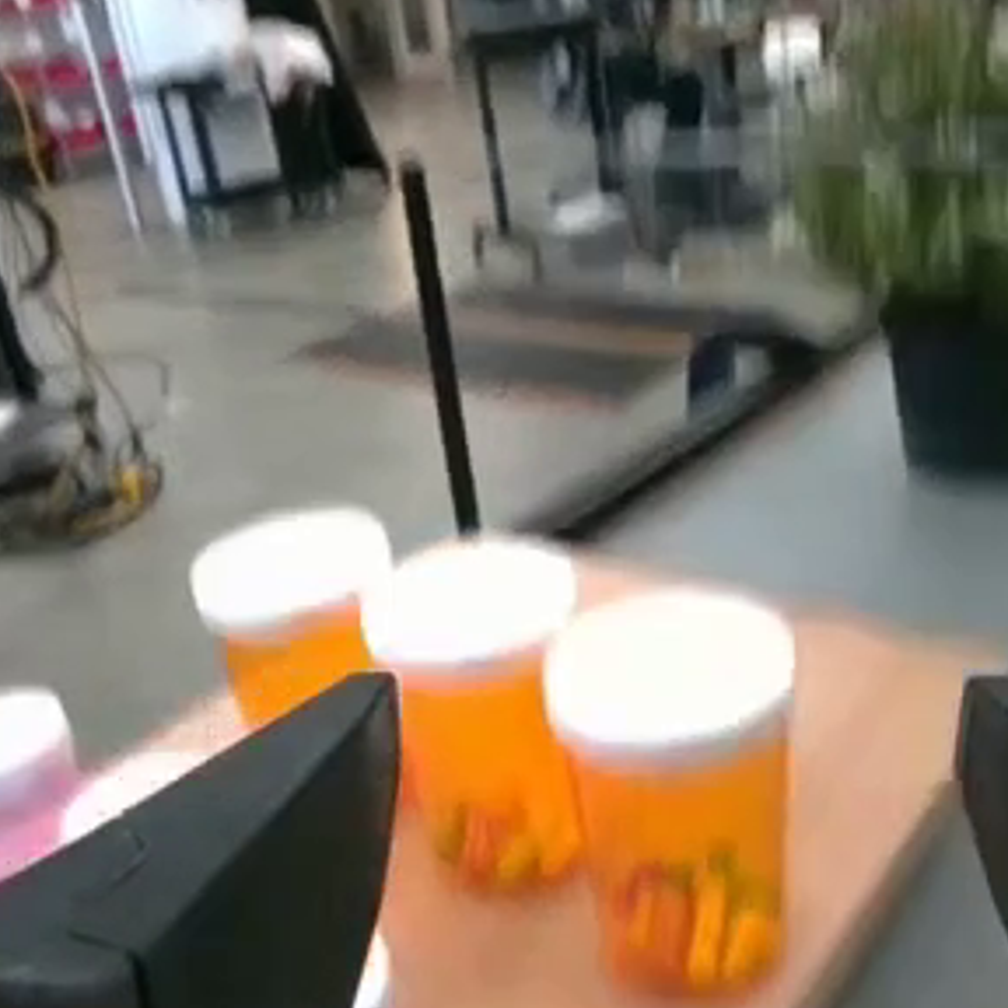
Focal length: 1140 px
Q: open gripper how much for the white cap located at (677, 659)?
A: 43 millimetres
